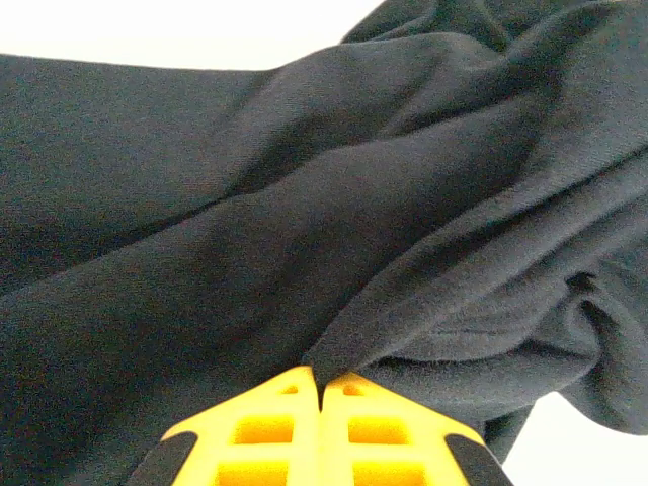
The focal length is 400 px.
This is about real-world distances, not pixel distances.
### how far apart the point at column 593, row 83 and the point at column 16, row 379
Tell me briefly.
They're about 0.166 m apart.

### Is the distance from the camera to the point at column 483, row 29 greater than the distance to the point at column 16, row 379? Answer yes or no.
Yes.

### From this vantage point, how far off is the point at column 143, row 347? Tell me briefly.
That's 0.115 m.

